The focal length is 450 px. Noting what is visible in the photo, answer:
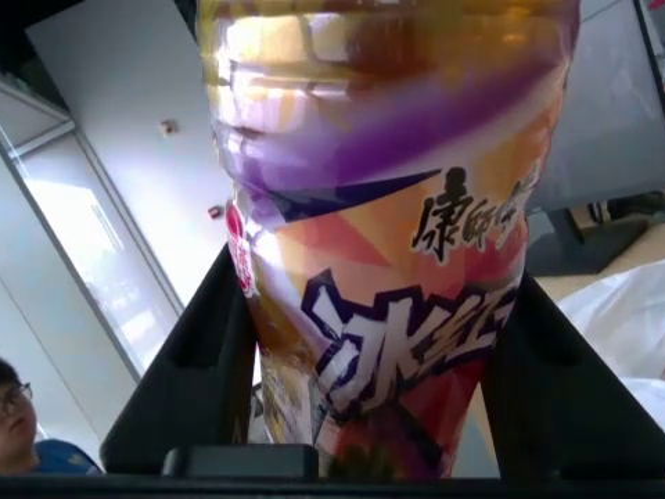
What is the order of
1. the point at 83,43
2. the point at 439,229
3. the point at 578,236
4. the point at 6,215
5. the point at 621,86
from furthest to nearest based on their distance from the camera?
the point at 83,43, the point at 6,215, the point at 578,236, the point at 621,86, the point at 439,229

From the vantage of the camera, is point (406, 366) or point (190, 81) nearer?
point (406, 366)

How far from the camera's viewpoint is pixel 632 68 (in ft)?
2.114

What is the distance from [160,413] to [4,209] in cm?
246.2

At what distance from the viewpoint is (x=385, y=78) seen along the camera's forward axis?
0.058m

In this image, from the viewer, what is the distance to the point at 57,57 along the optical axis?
301.1cm

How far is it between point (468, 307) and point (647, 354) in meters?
0.534

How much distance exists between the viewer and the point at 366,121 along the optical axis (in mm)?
61

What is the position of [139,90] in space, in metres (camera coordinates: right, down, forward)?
(-1.315, -1.082, 3.035)

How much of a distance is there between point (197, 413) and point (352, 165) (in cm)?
4.5

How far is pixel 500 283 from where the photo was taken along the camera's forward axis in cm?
8.1

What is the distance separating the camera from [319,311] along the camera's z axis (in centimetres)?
7.7

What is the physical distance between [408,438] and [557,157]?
2.705 feet

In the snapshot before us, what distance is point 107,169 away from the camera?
10.440 feet

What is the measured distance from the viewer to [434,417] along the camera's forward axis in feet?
0.303

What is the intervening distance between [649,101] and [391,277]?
75.3 cm

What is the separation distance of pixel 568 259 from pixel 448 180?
878mm

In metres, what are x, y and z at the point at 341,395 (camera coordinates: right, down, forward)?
(0.002, 0.028, 0.087)

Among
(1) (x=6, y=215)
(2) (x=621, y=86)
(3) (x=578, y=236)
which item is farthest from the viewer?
(1) (x=6, y=215)

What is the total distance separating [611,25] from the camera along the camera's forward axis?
2.136 feet

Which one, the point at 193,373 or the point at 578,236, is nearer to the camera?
the point at 193,373

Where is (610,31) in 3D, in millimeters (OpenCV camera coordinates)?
(405, -319, 654)

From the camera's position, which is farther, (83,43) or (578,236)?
(83,43)
